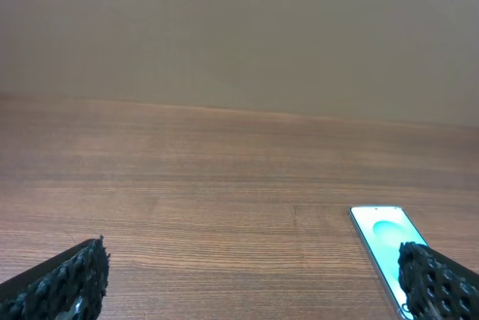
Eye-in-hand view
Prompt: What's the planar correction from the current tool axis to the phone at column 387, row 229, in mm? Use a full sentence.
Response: The in-plane displacement from the gripper axis to the phone at column 387, row 229 amounts to 146 millimeters right and 169 millimeters down.

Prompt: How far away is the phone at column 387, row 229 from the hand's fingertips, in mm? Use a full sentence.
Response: The gap from the gripper tips to the phone at column 387, row 229 is around 305 millimeters.

